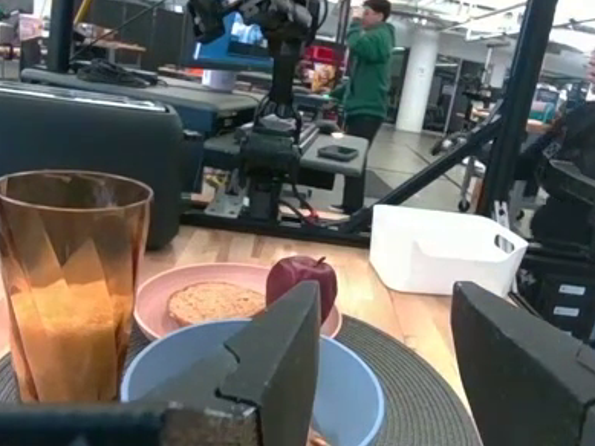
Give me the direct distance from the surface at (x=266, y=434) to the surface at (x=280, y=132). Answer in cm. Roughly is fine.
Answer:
71 centimetres
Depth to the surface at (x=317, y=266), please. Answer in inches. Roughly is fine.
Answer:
18 inches
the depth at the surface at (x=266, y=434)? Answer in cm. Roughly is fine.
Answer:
6 centimetres
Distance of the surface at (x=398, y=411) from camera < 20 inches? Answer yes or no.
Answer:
yes
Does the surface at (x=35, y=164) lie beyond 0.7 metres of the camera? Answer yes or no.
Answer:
no
